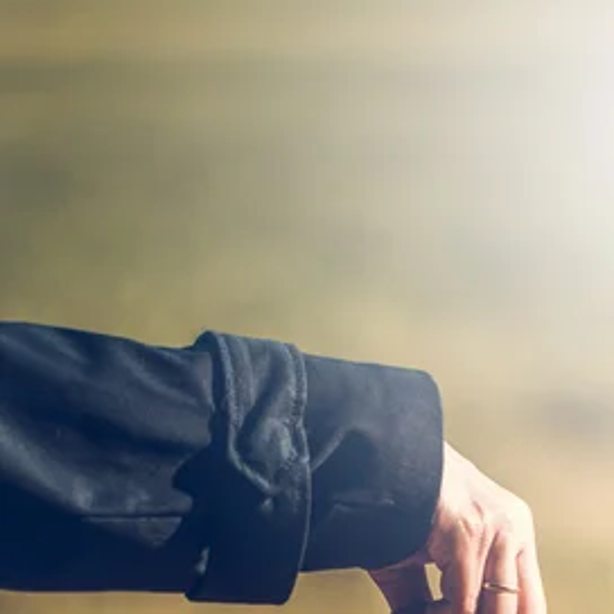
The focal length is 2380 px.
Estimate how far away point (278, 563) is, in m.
0.925
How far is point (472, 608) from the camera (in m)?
0.971
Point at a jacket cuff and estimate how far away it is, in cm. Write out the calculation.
Location: (253, 472)
Edges: (249, 601), (260, 339)
Size in pixels = √((260 − 249)² + (601 − 339)²) = 262 px
Actual size ≈ 10.1 cm
Distance = focal length × actual size ÷ size in pixels = 2380 × 10.1 ÷ 262 = 91.7 cm
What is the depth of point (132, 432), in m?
0.900
